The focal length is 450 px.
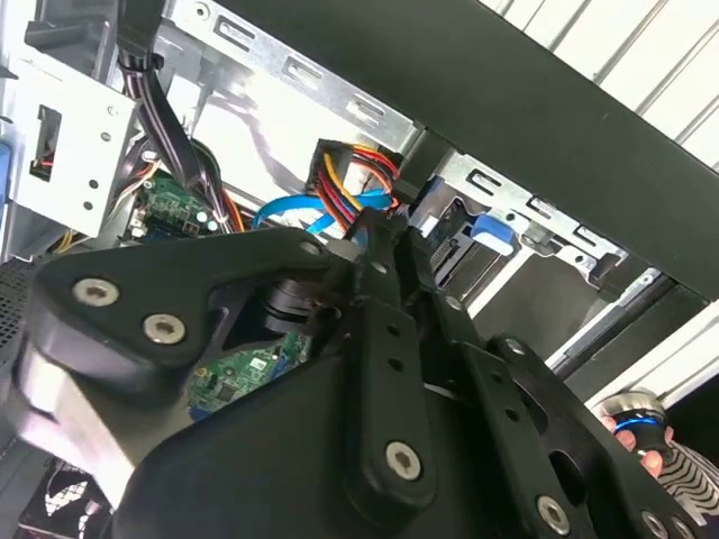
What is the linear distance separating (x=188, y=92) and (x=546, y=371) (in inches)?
8.95

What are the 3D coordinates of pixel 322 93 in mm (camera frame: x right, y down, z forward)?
(-11, -54, 138)

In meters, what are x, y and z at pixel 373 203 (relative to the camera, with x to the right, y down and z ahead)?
(0.008, -0.032, 0.227)

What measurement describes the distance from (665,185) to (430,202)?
8.6cm

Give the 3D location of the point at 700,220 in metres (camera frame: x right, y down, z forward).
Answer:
(0.118, -0.016, 0.151)

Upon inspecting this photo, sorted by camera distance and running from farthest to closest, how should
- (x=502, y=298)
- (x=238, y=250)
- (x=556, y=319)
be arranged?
(x=502, y=298)
(x=556, y=319)
(x=238, y=250)

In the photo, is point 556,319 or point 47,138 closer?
point 47,138

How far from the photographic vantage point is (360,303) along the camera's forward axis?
0.101 metres

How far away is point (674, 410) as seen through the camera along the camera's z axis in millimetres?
481

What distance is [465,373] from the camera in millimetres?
99

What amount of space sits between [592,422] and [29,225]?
22.5 centimetres

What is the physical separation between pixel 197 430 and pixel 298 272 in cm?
4.9

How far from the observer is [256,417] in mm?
70

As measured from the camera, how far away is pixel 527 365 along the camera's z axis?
116mm

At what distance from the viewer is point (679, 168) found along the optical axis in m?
0.142

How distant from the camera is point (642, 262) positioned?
0.166 meters

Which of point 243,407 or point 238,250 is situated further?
point 238,250

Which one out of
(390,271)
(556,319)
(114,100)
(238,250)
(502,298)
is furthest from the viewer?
(502,298)

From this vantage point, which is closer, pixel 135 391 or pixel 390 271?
pixel 135 391

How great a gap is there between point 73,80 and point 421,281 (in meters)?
0.130

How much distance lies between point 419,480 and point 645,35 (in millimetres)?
325

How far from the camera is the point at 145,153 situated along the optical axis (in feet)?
0.892

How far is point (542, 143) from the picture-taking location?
139 mm
